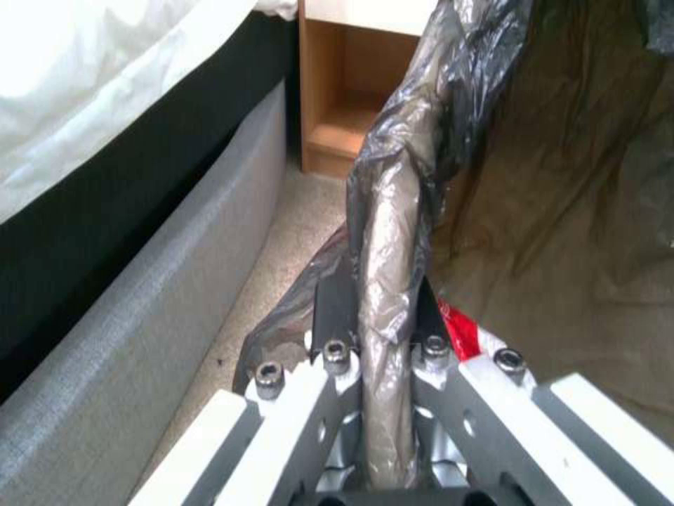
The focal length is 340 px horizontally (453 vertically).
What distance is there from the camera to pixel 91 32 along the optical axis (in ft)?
0.877

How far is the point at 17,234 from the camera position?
295 millimetres

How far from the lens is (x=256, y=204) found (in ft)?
2.147

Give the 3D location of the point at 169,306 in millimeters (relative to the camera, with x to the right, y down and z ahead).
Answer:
(-224, 51, 456)

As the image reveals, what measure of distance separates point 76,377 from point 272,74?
515mm

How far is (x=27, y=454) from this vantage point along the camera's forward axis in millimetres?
308

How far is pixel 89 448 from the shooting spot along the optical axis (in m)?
0.369

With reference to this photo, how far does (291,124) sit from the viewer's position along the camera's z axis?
839mm

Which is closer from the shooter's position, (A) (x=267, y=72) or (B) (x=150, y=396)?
(B) (x=150, y=396)

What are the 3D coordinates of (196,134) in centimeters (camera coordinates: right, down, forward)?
(-20.4, -13.3, 49.8)

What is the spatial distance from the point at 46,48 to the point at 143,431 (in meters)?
0.353

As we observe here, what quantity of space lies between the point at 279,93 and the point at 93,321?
1.629 feet

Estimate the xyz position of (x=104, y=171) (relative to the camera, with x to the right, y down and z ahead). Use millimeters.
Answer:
(-247, -68, 362)

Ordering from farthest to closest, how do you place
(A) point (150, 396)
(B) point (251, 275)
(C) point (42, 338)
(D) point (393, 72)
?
(D) point (393, 72) > (B) point (251, 275) > (A) point (150, 396) > (C) point (42, 338)

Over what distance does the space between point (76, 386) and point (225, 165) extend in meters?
0.315

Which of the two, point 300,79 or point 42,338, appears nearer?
point 42,338

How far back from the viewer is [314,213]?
0.782 m

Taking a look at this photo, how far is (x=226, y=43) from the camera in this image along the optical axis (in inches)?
20.09

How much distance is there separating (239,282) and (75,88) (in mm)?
389

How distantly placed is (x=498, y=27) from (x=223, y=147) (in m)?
0.536

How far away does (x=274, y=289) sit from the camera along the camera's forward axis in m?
0.647

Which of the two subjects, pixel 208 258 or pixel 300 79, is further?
pixel 300 79

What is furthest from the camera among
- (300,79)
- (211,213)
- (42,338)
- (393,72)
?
(393,72)
